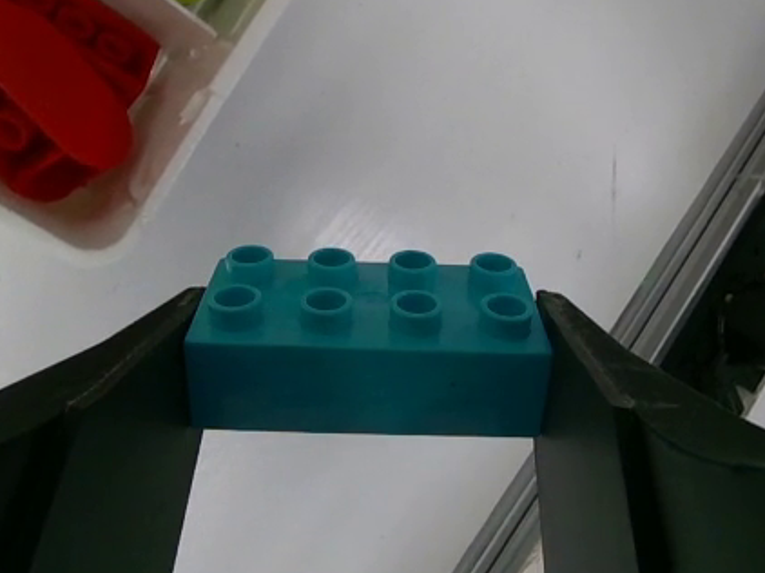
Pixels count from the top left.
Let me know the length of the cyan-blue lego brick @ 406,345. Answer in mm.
62 mm
